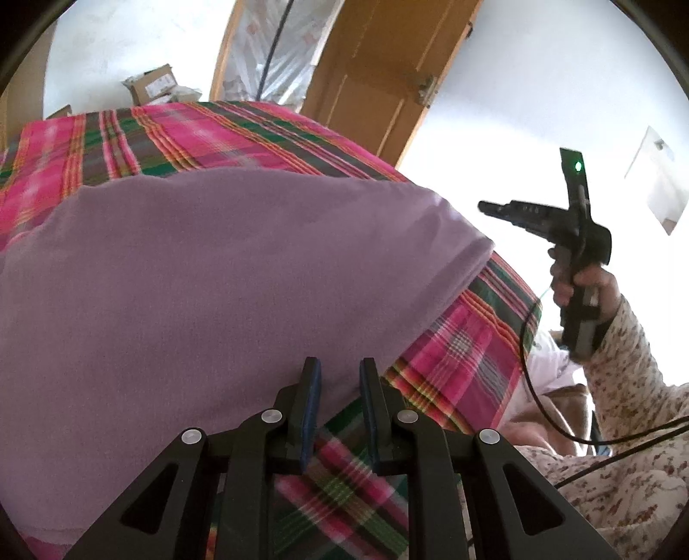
- Let me know the depth of pixel x=177, y=139. Reply in plain English.
- The camera is 27cm from pixel x=177, y=139.
- Let me know the depth of pixel x=448, y=368. Reply in plain English.
- The camera is 16cm from pixel x=448, y=368.
- Let me know the depth of pixel x=281, y=212. Reply in plain English.
- The camera is 19cm from pixel x=281, y=212.
- Let me know the depth of pixel x=396, y=136. Reply in plain English.
- The camera is 122cm from pixel x=396, y=136.
